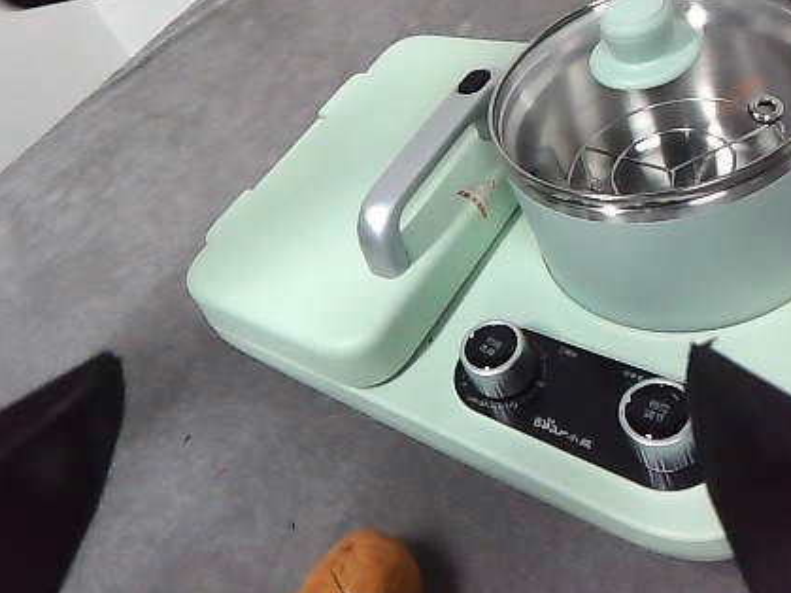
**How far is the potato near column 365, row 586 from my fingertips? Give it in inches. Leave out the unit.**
11.8

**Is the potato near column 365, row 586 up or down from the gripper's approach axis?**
down

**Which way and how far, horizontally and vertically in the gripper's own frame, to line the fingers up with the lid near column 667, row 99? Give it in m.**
right 0.118; down 0.036

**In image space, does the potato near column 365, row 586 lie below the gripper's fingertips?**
yes

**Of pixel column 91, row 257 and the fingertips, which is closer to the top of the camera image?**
pixel column 91, row 257

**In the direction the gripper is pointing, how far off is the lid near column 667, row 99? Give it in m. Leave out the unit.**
0.266

